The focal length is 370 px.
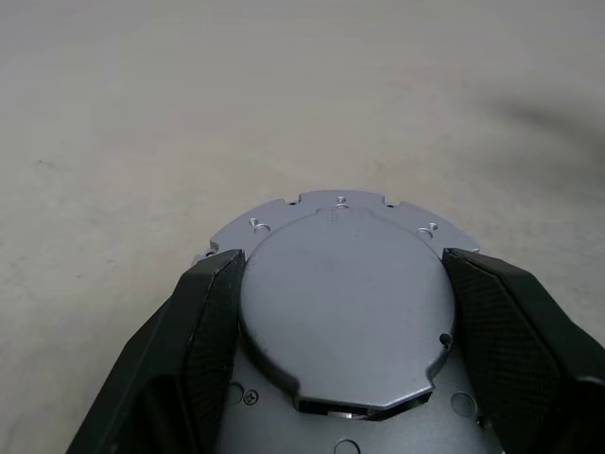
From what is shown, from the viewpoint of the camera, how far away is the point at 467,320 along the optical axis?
0.271 ft

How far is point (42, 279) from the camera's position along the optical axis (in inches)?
4.56

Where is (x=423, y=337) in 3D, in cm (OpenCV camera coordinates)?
(2.6, 2.3, 7.9)

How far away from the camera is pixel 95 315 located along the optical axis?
108 millimetres

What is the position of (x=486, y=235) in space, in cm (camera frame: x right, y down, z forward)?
(7.1, 0.3, 14.3)

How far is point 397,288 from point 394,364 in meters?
0.02

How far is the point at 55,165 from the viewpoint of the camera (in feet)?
0.51

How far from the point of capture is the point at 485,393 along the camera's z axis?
0.245 ft

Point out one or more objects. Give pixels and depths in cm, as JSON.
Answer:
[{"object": "round grey lid", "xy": [340, 304], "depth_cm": 8.4}]

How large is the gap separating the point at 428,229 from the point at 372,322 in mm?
37

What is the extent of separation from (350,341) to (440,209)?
95 millimetres

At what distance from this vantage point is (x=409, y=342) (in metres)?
0.08

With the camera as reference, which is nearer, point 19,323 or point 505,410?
point 505,410

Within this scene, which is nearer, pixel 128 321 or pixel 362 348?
pixel 362 348

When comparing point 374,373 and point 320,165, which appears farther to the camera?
point 320,165

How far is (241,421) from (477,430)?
0.154 ft

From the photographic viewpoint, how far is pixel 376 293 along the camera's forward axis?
0.283ft

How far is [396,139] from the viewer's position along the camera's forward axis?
0.630 ft
